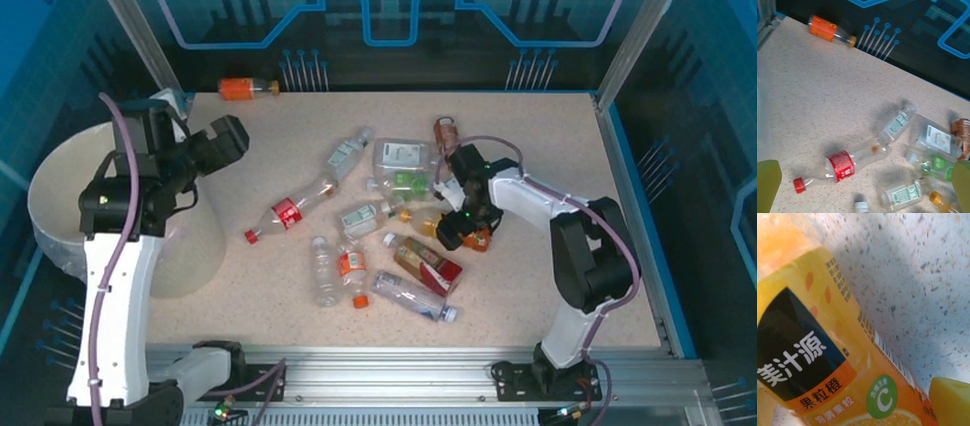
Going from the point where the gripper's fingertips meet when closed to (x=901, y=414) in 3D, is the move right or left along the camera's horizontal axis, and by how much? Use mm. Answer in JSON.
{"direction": "right", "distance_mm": 23}

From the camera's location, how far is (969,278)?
11.1 cm

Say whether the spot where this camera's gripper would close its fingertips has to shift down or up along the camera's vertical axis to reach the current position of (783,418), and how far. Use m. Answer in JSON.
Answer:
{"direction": "down", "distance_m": 0.043}

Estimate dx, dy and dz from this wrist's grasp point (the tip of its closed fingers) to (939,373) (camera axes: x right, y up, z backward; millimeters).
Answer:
(60, -4, -37)

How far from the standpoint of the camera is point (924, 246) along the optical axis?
103 millimetres

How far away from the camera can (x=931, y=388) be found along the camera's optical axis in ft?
0.31

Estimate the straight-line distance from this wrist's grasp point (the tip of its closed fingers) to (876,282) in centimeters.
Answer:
6.2

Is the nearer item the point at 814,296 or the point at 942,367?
the point at 814,296

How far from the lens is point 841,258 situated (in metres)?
0.10

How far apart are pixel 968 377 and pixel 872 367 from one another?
3.85 inches

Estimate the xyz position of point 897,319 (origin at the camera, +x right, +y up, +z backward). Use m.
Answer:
(0.022, 0.000, -0.115)

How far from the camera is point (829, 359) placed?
0.206 feet

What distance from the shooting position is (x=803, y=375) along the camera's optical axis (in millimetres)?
60

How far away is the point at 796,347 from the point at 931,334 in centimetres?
9.3

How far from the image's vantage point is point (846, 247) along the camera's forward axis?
0.10 m

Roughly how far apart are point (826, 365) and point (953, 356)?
0.10m

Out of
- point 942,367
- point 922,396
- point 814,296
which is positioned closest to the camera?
point 814,296

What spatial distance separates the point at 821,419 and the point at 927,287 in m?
0.09

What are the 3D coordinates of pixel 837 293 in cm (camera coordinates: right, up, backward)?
(-1.0, 1.0, -6.7)

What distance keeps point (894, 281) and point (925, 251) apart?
2.4 cm

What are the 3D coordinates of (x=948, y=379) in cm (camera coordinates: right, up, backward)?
(4.1, -2.9, -8.6)

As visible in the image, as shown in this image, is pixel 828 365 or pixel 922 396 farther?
pixel 922 396

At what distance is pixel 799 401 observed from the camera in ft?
0.21

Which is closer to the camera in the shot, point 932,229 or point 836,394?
point 836,394

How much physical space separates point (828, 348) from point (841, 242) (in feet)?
0.22

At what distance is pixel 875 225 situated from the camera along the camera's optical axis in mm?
98

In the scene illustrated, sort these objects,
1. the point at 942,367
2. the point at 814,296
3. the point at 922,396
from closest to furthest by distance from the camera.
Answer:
the point at 814,296 → the point at 922,396 → the point at 942,367
